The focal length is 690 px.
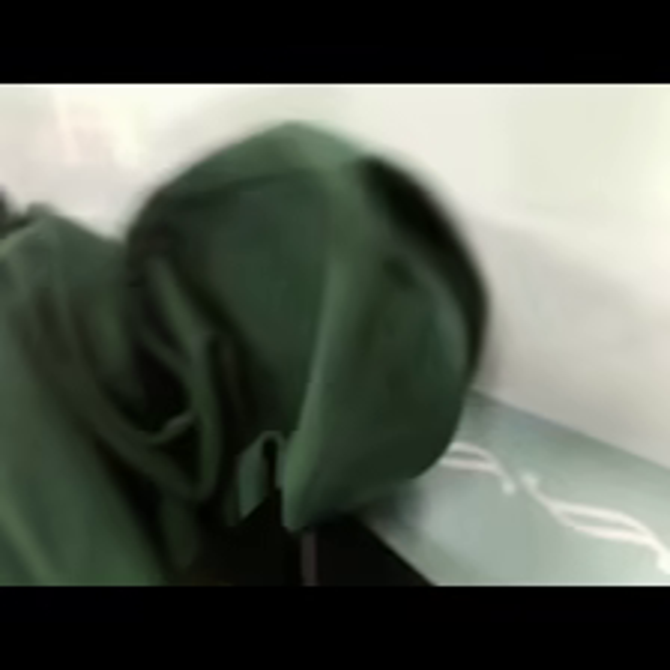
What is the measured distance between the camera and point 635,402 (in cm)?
12.2

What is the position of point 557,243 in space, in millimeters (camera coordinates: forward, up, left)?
(122, 23, -47)

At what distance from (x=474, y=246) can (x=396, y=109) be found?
0.103 ft

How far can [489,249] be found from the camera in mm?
132

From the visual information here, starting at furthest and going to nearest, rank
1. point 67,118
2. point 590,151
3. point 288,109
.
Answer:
point 67,118
point 288,109
point 590,151

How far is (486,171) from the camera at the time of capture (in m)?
0.127

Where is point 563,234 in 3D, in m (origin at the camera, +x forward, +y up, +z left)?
(0.120, 0.024, -0.048)

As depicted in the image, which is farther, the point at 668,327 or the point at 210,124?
the point at 210,124

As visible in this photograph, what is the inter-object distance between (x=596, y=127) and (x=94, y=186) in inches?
7.06

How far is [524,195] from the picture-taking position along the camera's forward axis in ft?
0.402

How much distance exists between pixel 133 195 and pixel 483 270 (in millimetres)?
132

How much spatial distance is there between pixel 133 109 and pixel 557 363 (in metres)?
0.146

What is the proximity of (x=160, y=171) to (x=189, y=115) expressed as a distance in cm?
2.6

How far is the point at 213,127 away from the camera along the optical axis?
181mm

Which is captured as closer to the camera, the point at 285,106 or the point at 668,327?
the point at 668,327

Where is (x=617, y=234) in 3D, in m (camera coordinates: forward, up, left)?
(0.113, 0.023, -0.054)

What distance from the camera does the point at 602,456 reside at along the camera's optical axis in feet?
0.431

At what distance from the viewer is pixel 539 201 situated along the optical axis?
12.1cm

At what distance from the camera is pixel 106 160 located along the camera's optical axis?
0.751ft

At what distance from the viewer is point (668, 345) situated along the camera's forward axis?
0.373 ft

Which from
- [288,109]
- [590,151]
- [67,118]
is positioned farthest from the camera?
[67,118]

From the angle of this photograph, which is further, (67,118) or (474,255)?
(67,118)

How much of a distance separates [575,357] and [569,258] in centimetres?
1.9
